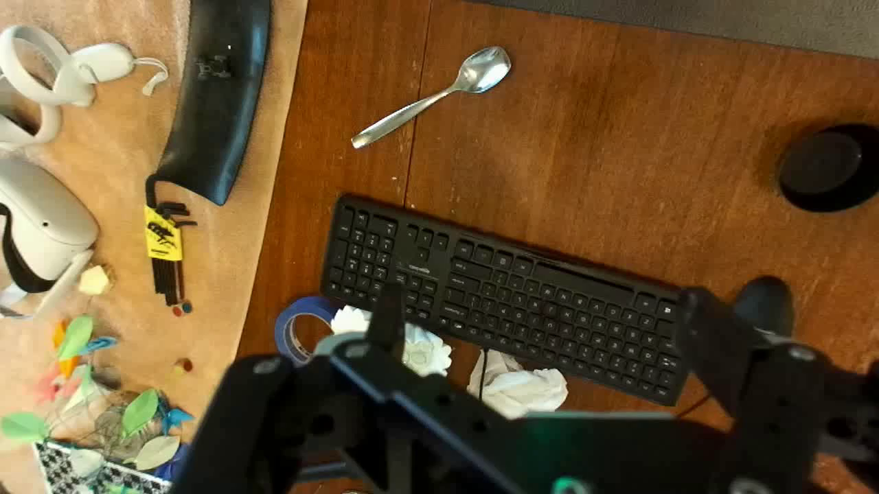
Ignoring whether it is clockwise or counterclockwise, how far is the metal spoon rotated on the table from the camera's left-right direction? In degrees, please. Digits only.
32
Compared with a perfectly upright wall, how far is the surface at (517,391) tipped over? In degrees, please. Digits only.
89
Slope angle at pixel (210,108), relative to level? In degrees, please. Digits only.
5
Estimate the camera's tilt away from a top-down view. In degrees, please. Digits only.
22
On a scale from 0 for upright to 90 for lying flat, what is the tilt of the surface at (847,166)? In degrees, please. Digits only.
85
